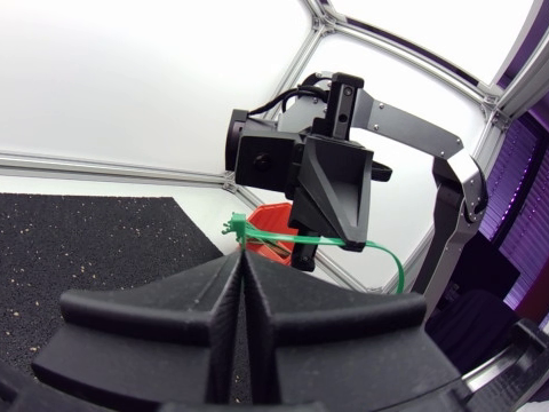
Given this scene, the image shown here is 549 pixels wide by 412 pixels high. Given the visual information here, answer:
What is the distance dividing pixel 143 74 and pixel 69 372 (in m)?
0.631

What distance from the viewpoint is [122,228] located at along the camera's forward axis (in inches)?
17.12

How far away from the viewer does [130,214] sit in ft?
1.591

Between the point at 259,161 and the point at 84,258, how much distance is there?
0.322 m

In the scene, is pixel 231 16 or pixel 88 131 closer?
pixel 88 131

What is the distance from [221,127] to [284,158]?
67.1 centimetres

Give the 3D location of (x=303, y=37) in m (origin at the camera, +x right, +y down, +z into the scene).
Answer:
(0.127, -0.619, 0.814)

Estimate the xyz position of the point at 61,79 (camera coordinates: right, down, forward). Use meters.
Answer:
(-0.416, -0.247, 0.337)

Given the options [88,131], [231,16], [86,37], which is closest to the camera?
[86,37]

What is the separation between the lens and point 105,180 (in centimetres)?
53.5

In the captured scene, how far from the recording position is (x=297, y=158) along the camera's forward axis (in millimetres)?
196

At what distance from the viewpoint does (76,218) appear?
1.198 ft

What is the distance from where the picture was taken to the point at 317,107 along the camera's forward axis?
0.760 ft

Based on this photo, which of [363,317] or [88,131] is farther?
[88,131]

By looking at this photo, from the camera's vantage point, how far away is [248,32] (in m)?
0.632

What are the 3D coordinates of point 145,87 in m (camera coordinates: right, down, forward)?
(-0.302, -0.282, 0.517)

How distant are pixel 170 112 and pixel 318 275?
0.646 meters

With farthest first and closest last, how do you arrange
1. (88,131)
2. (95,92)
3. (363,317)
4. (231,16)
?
(231,16) → (88,131) → (95,92) → (363,317)

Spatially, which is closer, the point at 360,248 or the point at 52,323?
the point at 360,248

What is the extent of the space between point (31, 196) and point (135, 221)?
226 mm

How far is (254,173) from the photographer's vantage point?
212mm

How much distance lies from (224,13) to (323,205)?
2.130 ft

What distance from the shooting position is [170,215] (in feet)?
1.894
